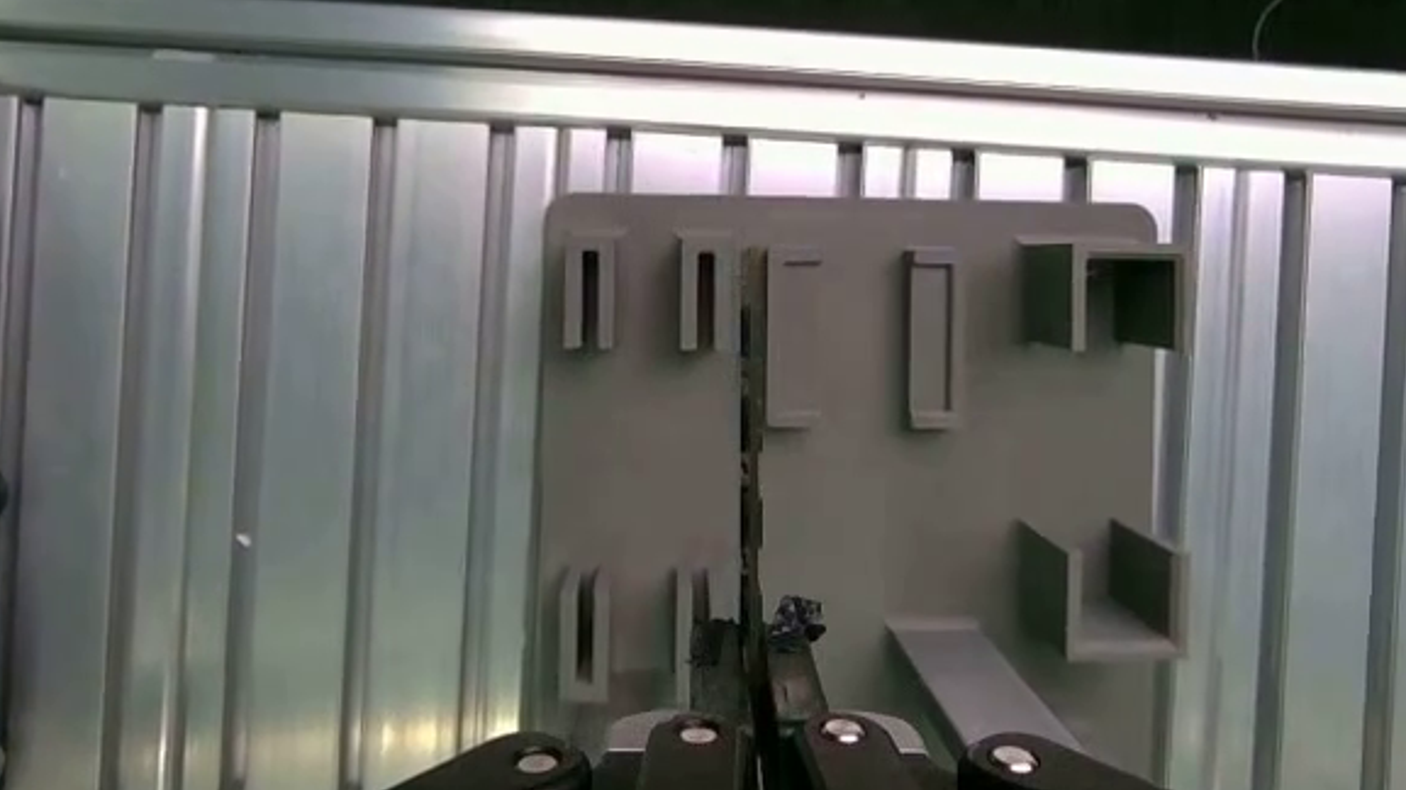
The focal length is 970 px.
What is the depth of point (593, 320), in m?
0.31
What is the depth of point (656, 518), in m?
0.32
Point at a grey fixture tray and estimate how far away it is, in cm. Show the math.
Pixel: (963, 364)
Edge pixels: (540, 464), (1151, 488)
Size in pixels = sqrt((1151 - 540)^2 + (488 - 464)^2) = 611 px
Actual size ≈ 20.8 cm
Distance = focal length * actual size / size in pixels = 970 * 20.8 / 611 = 33.0 cm
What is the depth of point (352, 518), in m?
0.32
